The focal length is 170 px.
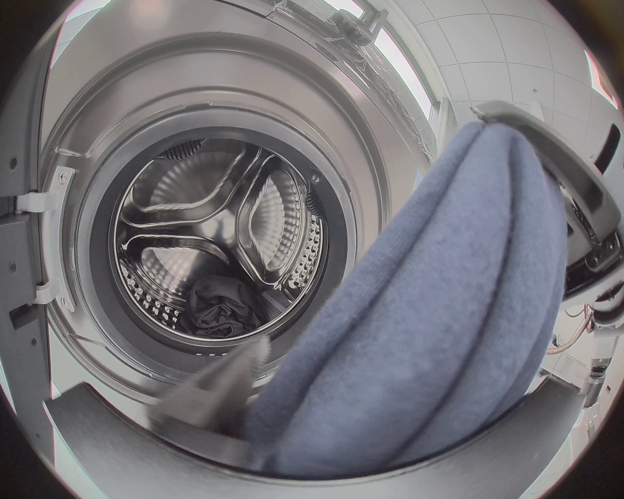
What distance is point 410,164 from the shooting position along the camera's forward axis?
9.25 inches

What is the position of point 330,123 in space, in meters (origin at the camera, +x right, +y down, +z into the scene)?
(0.020, -0.135, 0.153)

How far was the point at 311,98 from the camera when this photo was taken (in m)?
0.13

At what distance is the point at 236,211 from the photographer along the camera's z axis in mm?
380

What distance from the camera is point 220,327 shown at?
0.27 m

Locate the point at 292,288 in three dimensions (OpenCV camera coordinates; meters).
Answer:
(-0.057, 0.116, 0.504)

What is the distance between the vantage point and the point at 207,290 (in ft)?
0.91

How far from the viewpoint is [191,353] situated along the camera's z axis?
195 millimetres

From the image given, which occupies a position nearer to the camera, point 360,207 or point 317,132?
point 317,132

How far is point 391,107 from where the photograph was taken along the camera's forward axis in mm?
172

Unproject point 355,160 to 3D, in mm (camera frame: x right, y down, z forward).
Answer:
(53, -108, 186)

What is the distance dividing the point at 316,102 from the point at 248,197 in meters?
0.30

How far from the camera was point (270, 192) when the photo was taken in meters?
0.44

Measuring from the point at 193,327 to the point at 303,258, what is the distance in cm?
34.0

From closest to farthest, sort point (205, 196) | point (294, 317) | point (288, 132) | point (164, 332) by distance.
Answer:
1. point (288, 132)
2. point (164, 332)
3. point (294, 317)
4. point (205, 196)

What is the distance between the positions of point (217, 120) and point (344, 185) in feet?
0.46

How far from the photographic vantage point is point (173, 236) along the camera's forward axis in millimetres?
327

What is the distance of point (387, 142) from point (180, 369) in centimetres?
40.2

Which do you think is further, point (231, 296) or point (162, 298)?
point (162, 298)

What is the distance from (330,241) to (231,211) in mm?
265

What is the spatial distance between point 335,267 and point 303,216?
0.29 metres

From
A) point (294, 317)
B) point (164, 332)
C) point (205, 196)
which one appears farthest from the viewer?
point (205, 196)

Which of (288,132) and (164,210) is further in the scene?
(164,210)
